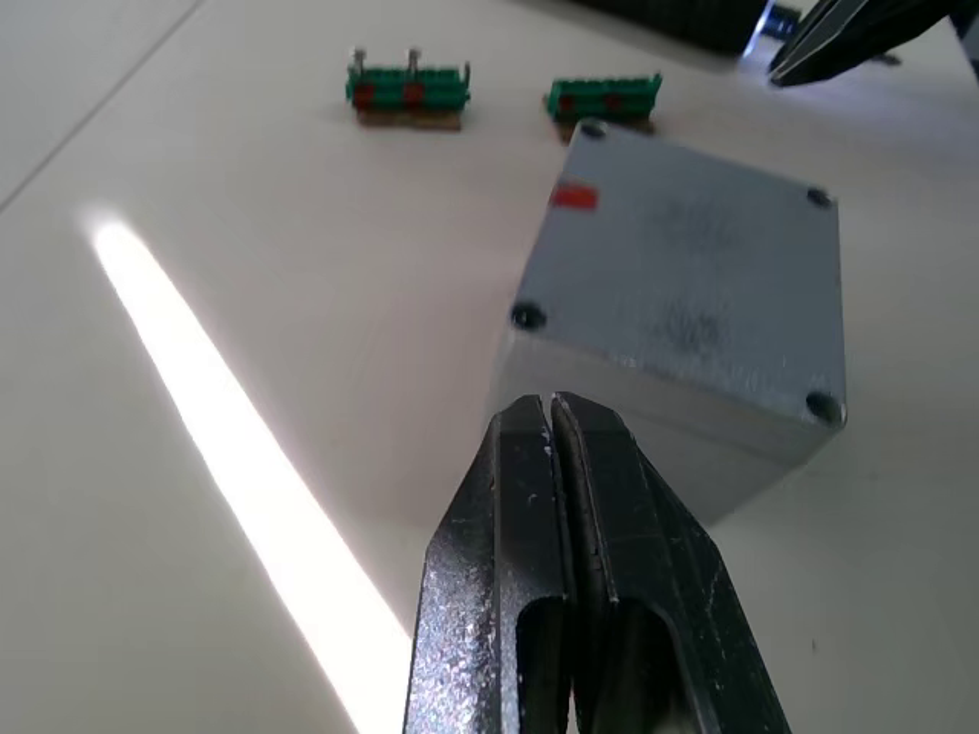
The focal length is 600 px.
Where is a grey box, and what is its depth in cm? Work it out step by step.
Position in the image: (678, 302)
Opposite edges: (522, 281), (844, 381)
Size in pixels = sqrt((844 - 522)^2 + (381 - 281)^2) = 337 px
Physical size: about 6.7 cm
Distance = focal length * physical size / size in pixels = 600 * 6.7 / 337 = 11.9 cm
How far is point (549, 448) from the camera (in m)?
0.077
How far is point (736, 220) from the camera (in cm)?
14.3
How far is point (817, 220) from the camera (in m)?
0.146
